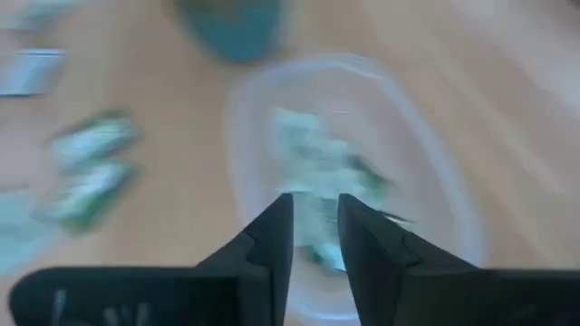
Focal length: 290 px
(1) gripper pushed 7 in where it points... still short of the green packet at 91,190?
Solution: no
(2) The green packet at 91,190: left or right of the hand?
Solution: left
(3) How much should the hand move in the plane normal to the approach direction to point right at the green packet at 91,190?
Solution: 5.7 in left, 1.2 in down
